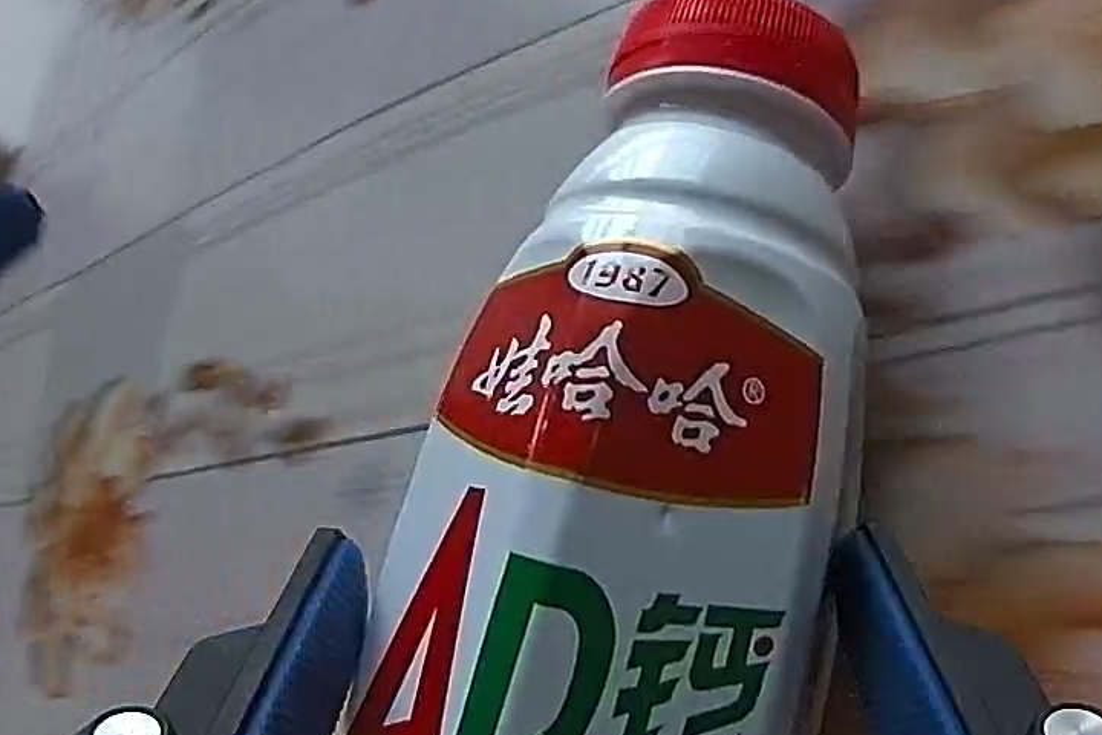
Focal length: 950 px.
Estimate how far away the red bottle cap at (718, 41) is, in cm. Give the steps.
Physical span ≈ 3.7 cm
Endpoints: (628, 22), (857, 72)
Apparent span = √((857 - 628)² + (72 - 22)²) = 234 px
Distance from the camera = focal length · physical span / apparent span = 950 · 3.7 / 234 = 15.0 cm
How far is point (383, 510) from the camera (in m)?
0.208
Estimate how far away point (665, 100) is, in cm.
14.0
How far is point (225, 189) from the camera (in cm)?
30.3
